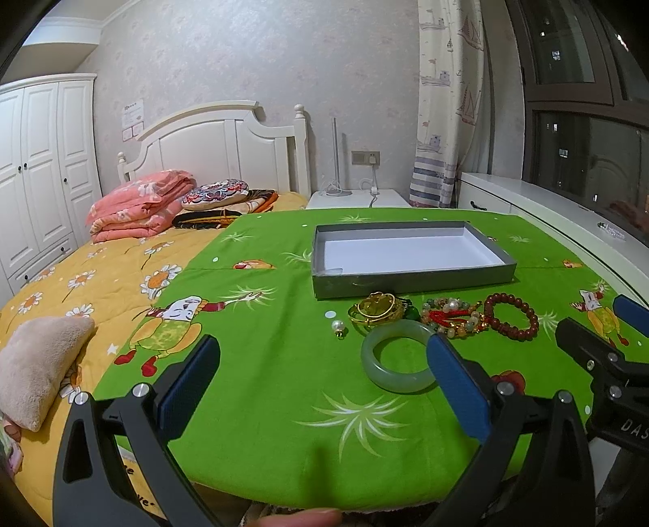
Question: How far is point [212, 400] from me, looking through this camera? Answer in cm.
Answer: around 18.0 cm

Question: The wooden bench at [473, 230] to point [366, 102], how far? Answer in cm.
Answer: wooden bench not found

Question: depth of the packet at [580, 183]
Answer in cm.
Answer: not in the image

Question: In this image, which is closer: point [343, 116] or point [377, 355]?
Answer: point [377, 355]

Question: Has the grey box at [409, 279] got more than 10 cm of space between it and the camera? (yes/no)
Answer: yes

